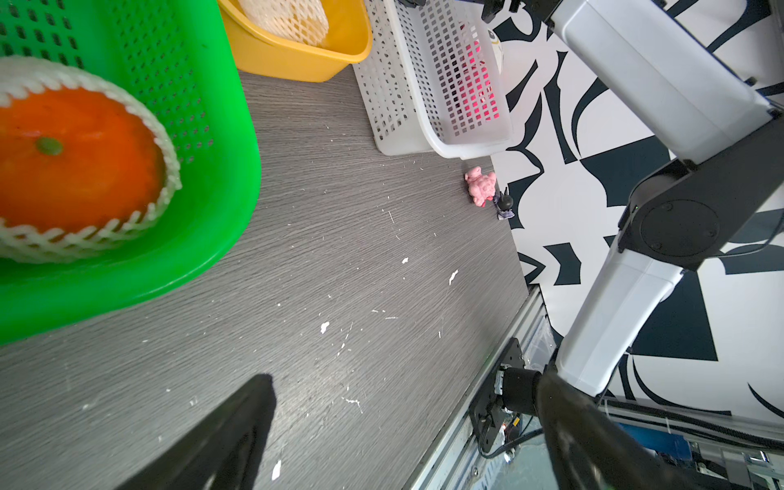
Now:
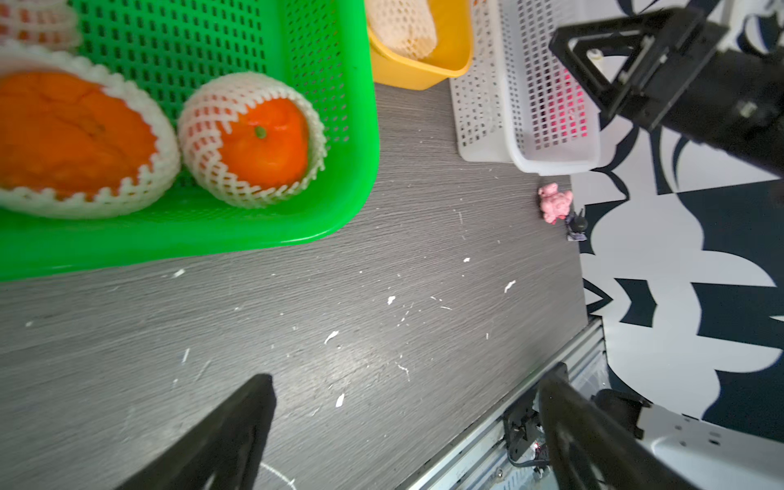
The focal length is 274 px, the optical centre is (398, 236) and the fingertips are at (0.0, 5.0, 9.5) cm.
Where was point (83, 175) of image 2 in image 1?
out of view
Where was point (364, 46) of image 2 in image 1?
[216, 18]
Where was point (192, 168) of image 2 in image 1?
out of view
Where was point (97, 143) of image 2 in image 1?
out of view
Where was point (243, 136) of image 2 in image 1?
[9, 155]
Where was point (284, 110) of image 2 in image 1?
[91, 110]
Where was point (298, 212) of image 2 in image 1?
[150, 252]
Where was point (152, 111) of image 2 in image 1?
out of view
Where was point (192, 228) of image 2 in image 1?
out of view
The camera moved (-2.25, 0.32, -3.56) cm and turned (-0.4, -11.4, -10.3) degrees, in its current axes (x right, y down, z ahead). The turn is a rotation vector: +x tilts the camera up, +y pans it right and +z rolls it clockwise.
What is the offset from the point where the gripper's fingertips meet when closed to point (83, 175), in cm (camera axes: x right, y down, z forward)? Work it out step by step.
Match in image 1: out of view, so can't triangulate
Depth by eye ≈ 12.6 cm
Right of the camera ≈ -14.5 cm
Down from the camera ≈ -2.6 cm
Offset = (right, down, depth) − fingertips = (-14.5, -2.6, 12.6) − (0.0, 5.0, 9.5) = (-14.5, -7.6, 3.1) cm
Between the fingers? no
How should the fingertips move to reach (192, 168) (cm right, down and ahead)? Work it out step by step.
Match in image 1: out of view, so can't triangulate
Depth by eye ≈ 16.5 cm
Right of the camera ≈ -12.5 cm
Down from the camera ≈ -3.8 cm
Offset = (right, down, depth) − fingertips = (-12.5, -3.8, 16.5) − (0.0, 5.0, 9.5) = (-12.5, -8.8, 7.0) cm
Between the fingers? no
